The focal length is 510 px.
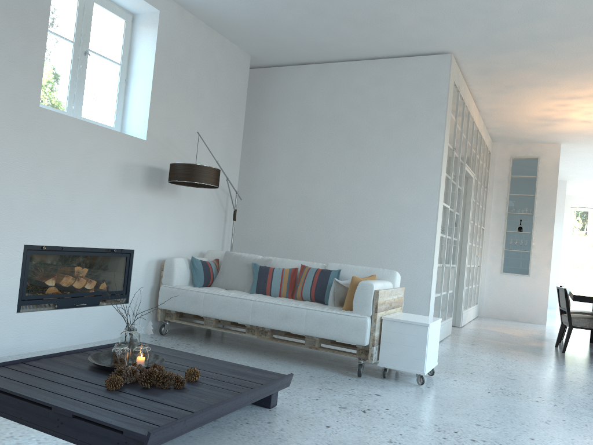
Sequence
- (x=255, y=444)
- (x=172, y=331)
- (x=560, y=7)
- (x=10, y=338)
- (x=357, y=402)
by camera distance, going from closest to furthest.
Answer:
1. (x=255, y=444)
2. (x=357, y=402)
3. (x=10, y=338)
4. (x=560, y=7)
5. (x=172, y=331)

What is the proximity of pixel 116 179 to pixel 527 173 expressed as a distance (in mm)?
7559

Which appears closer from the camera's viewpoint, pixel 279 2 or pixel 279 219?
pixel 279 2

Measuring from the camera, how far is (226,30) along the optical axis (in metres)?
5.58

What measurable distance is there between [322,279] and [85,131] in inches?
93.9

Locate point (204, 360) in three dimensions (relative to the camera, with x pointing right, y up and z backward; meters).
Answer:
(-0.59, -0.85, -3.32)

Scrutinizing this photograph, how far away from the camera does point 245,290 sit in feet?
16.4

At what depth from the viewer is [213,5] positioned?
499 cm

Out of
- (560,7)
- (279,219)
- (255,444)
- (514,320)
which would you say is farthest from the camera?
(514,320)

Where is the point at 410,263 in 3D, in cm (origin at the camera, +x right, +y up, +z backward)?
(124, -37, -557)

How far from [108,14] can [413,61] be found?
319 centimetres

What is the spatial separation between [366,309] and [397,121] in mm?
2561

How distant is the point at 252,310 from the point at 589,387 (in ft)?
9.97

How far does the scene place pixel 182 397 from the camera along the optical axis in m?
2.52

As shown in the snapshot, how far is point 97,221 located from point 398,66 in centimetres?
363

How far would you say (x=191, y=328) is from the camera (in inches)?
215

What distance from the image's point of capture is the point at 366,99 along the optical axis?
593 cm

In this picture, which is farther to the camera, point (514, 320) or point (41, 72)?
point (514, 320)

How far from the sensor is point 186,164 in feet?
15.1

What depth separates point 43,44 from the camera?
377 cm

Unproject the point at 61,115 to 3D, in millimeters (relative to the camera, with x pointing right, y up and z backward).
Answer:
(-1809, 878, -3956)

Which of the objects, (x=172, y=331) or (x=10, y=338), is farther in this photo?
(x=172, y=331)

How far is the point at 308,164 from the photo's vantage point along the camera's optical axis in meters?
6.20
